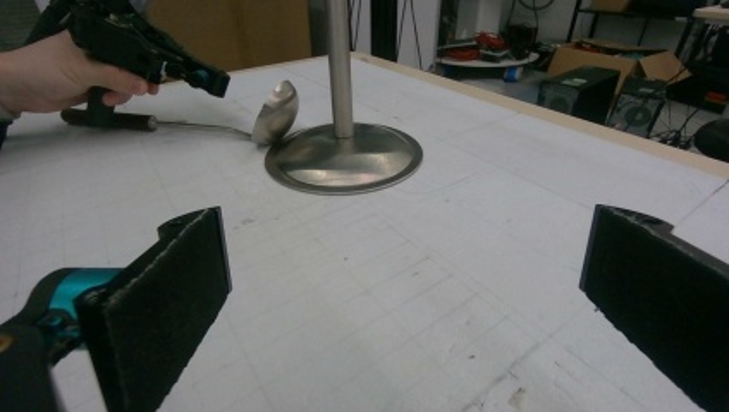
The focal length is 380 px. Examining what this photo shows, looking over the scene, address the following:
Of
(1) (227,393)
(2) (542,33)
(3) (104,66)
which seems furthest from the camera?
(2) (542,33)

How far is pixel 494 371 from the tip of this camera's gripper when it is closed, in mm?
101

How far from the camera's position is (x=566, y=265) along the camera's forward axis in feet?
0.735

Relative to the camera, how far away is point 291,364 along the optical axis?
0.174 m

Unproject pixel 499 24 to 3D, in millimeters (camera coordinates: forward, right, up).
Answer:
(3258, 1188, 1587)

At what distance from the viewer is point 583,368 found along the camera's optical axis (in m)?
0.168

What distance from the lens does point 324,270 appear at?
226mm

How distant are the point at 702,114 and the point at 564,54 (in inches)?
34.08

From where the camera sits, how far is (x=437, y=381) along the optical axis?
0.165 m

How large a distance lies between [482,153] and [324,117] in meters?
0.193

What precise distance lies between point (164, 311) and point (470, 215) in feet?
0.766

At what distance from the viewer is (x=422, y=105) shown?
470 mm

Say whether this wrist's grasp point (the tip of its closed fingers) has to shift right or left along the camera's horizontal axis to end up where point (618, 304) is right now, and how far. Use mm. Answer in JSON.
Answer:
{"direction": "right", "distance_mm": 46}

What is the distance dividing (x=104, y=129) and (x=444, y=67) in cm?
264.5

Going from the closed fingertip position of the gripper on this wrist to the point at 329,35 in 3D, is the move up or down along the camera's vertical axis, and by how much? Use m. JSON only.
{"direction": "up", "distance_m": 0.145}

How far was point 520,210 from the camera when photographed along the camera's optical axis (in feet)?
0.897

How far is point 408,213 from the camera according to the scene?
0.896 ft

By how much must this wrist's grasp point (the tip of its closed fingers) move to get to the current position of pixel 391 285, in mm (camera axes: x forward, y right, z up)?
(102, 7, -39)

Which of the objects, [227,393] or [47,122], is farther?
[47,122]

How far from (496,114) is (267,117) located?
263mm

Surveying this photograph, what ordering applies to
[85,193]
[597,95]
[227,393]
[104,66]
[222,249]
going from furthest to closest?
[597,95] > [104,66] > [85,193] > [227,393] > [222,249]

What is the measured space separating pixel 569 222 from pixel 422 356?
0.156m

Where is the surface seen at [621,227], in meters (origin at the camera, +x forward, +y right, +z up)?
(0.079, 0.055, -0.005)

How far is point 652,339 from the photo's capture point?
0.239ft

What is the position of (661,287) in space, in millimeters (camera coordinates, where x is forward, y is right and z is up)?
(71, 57, -16)

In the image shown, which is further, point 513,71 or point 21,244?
point 513,71
